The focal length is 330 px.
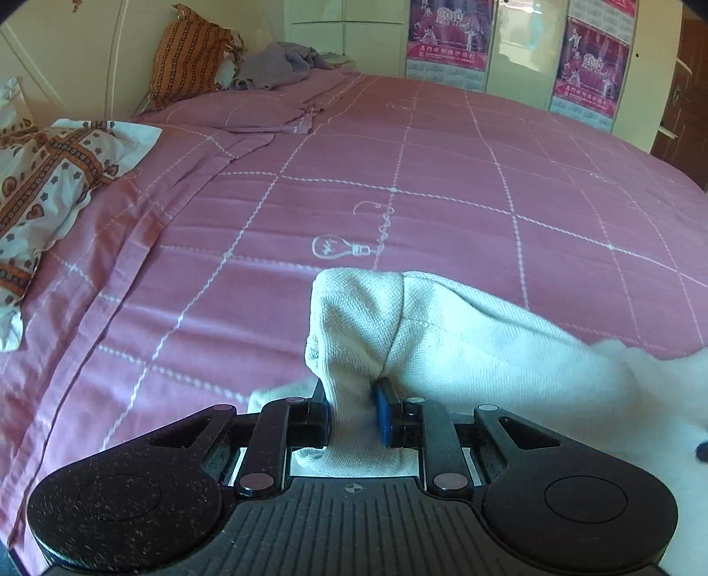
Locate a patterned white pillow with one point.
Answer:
(48, 186)

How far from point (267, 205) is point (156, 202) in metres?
0.162

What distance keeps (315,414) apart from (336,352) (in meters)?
0.030

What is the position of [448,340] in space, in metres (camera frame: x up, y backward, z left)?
(-0.016, -0.149, -0.043)

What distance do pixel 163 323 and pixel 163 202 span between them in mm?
207

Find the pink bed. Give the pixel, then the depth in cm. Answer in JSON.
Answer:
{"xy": [309, 212], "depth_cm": 38.7}

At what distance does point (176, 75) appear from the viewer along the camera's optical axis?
560 millimetres

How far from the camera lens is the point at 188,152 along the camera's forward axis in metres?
0.429

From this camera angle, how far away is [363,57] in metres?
1.298

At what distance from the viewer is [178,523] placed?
44 millimetres

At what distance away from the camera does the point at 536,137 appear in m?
0.527

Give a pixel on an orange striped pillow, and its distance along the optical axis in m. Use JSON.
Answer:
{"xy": [190, 53], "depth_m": 0.562}

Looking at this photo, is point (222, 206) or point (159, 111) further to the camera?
point (159, 111)

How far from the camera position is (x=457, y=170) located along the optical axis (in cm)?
42.7

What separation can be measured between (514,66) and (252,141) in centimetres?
145.3

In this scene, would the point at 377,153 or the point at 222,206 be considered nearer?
the point at 222,206

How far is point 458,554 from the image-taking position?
4.2 cm

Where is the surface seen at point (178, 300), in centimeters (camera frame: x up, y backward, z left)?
(0.6, -30.2, 17.9)

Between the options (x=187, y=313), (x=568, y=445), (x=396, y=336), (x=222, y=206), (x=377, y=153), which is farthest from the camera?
(x=377, y=153)

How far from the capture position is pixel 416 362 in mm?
146
